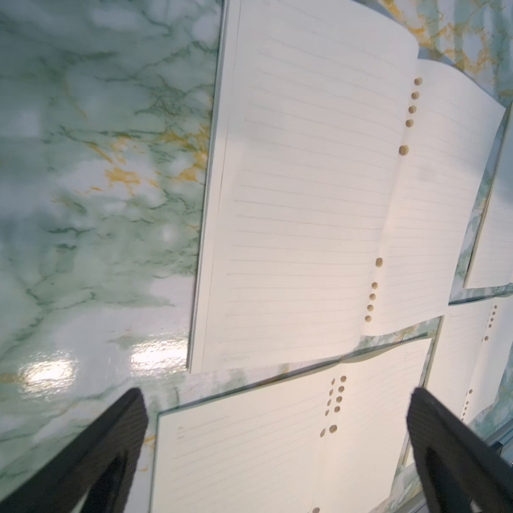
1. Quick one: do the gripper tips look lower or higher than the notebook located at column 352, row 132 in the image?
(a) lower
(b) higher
a
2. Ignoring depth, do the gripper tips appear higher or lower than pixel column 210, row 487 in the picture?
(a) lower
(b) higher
b
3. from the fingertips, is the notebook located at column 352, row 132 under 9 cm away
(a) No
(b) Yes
a
